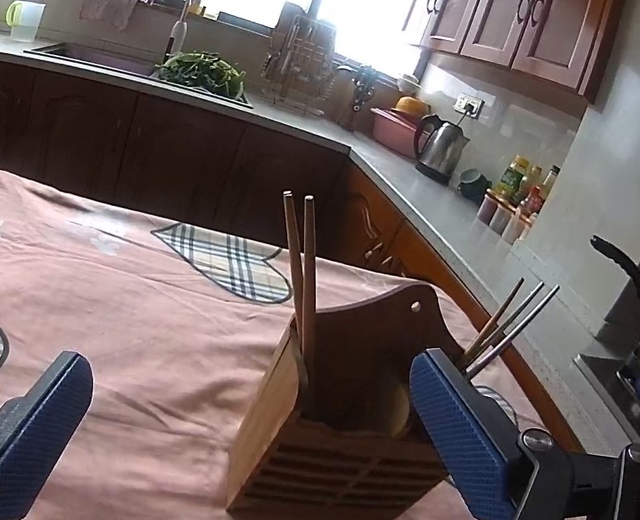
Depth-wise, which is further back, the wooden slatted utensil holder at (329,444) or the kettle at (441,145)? The kettle.
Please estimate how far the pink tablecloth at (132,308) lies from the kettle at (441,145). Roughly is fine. ~1.4 m.
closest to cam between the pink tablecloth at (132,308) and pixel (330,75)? The pink tablecloth at (132,308).
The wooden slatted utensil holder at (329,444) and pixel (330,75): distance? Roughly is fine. ~1.6 m.
